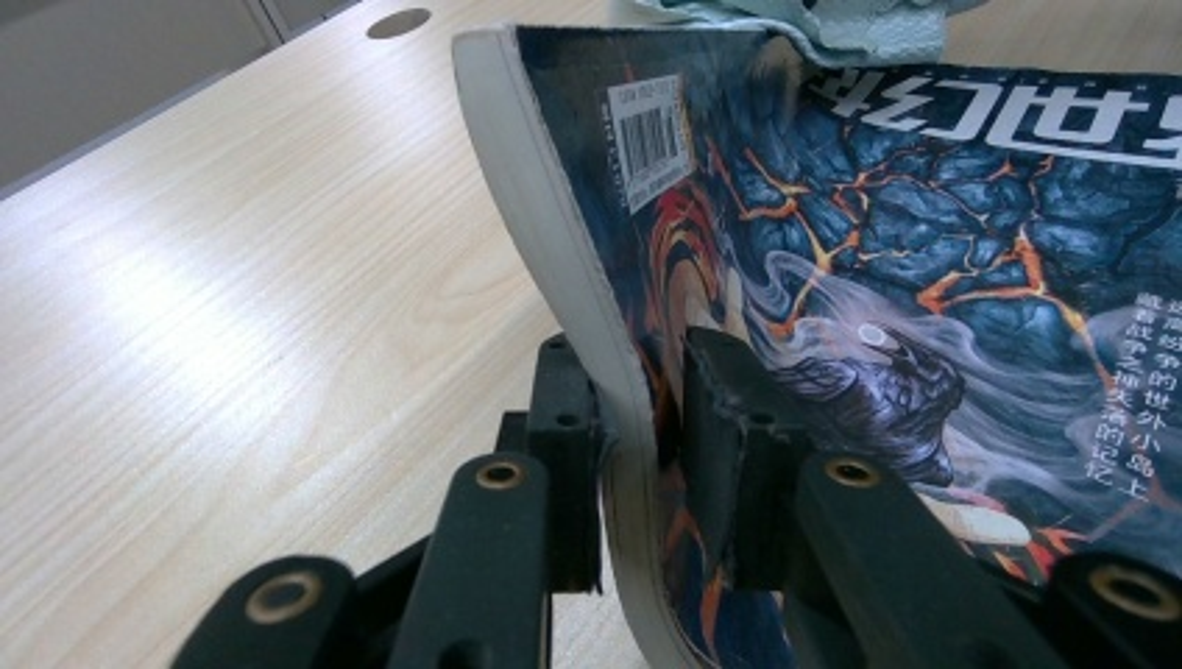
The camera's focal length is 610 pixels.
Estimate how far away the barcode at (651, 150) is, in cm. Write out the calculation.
Real span ≈ 1.9 cm
Edges: (641, 81), (658, 194)
Span in pixels = √((658 − 641)² + (194 − 81)²) = 114 px
Depth = focal length × real span ÷ span in pixels = 610 × 1.9 ÷ 114 = 10.2 cm
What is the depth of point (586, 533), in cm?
7.9
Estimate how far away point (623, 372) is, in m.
0.084
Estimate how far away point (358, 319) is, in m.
0.233
